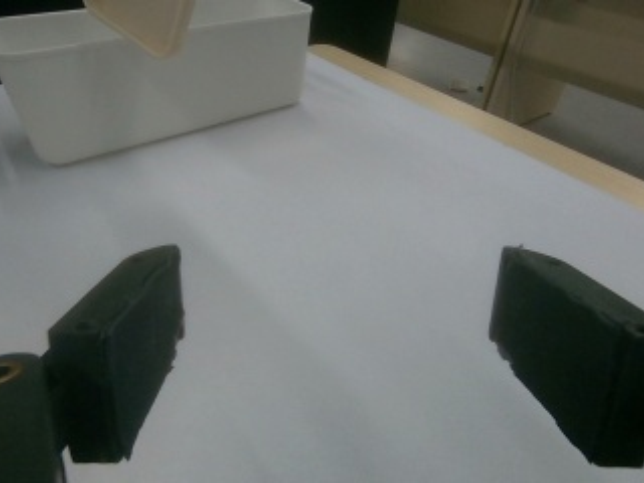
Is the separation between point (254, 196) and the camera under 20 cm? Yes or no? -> no
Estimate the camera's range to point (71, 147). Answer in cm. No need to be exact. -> 34 cm
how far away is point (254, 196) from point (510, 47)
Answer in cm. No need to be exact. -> 175 cm
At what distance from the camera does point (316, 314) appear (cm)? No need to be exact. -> 25 cm
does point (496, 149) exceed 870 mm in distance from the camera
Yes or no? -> no
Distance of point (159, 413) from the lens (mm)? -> 199 mm
